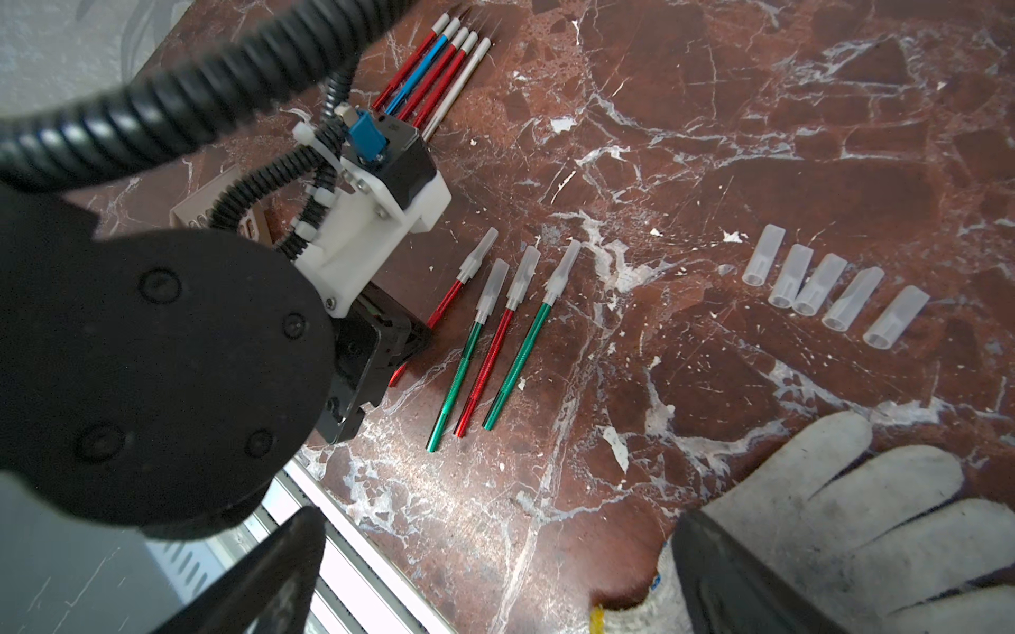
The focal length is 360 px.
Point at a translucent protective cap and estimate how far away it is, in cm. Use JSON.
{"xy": [526, 269], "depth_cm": 27.0}
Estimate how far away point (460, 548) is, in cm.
24.2
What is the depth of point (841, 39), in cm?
26.4
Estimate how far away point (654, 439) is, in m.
0.23
